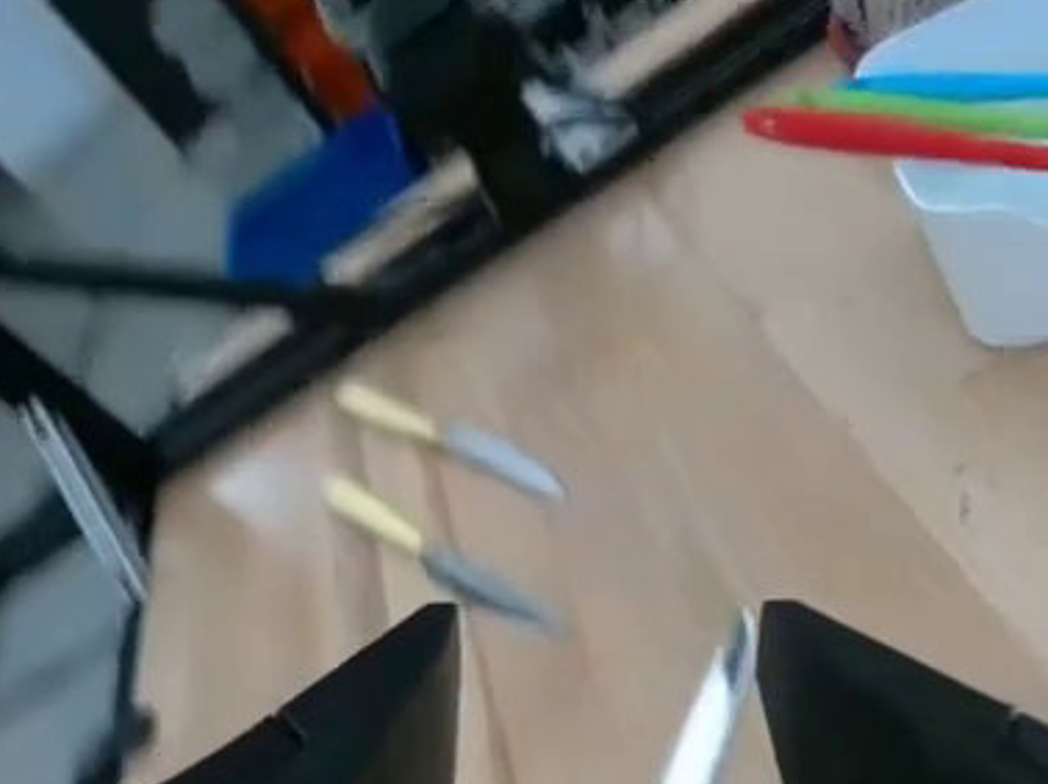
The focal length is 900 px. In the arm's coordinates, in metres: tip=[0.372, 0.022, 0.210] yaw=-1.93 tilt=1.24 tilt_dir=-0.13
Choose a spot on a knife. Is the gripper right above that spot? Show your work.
Knife: pixel (702, 743)
Where the gripper would land: below the picture
Error right in the picture ≈ -0.065 m
Error up in the picture ≈ 0.108 m
Picture right, in the arm's axes = (cos(yaw), sin(yaw)) = (cos(-1.93), sin(-1.93)) = (-0.352, -0.936)
Picture up, in the arm's axes = (-sin(yaw), cos(yaw)) = (0.936, -0.352)
Move = error right × picture right + error up × picture up = -0.065 × (-0.352, -0.936) + 0.108 × (0.936, -0.352) = (0.124, 0.023) m
New position = tip + move = (0.372, 0.022) + (0.124, 0.023) = (0.496, 0.045) m
Length of the move = √(0.124² + 0.023²) = 0.126 m
Lined up (within 0.02 m)? 0.126 ≥ 0.02, so no
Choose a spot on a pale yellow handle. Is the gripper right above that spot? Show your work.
Pale yellow handle: pixel (353, 502)
Where the gripper would land: below the picture
Error right in the picture ≈ -0.247 m
Error up in the picture ≈ 0.312 m
Picture right, in the arm's axes = (cos(yaw), sin(yaw)) = (cos(-1.93), sin(-1.93)) = (-0.352, -0.936)
Picture up, in the arm's axes = (-sin(yaw), cos(yaw)) = (0.936, -0.352)
Move = error right × picture right + error up × picture up = -0.247 × (-0.352, -0.936) + 0.312 × (0.936, -0.352) = (0.379, 0.121) m
New position = tip + move = (0.372, 0.022) + (0.379, 0.121) = (0.751, 0.143) m
Length of the move = √(0.379² + 0.121²) = 0.398 m
Lined up (within 0.02 m)? 0.398 ≥ 0.02, so no
